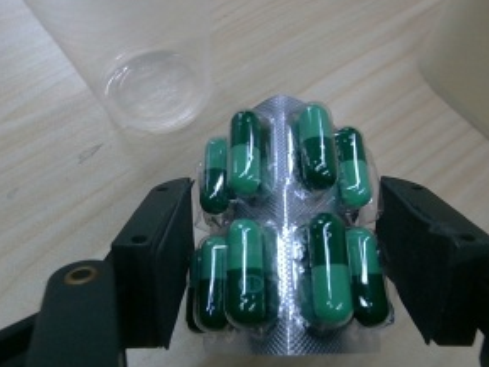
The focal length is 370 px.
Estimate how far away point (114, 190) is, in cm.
14.5
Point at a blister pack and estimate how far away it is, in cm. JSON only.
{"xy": [288, 296], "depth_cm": 7.8}
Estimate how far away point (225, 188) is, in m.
0.090
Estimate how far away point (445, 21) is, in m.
0.151
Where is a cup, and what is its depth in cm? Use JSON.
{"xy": [126, 24], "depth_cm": 10.3}
